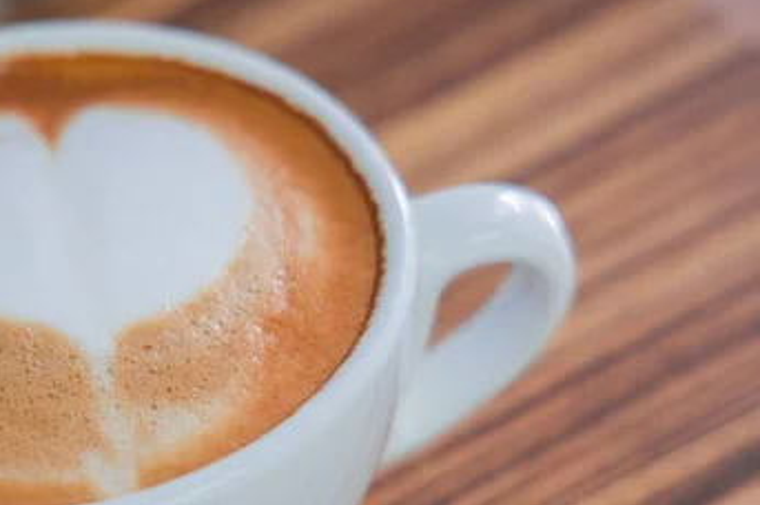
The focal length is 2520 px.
The distance from the camera to the cup handle comes out to 341 millimetres.
The distance from the camera to pixel x=233, y=499 comes out to 297 millimetres.
The distance from the camera to pixel x=592, y=153 comes out to 401 millimetres.
The distance from the camera to pixel x=625, y=302 comes out to 378 millimetres.
The distance from the camera to pixel x=27, y=313 comes out to 315 millimetres.
distance from the cup handle located at x=497, y=320 to pixel x=592, y=153 is roughly 70 millimetres
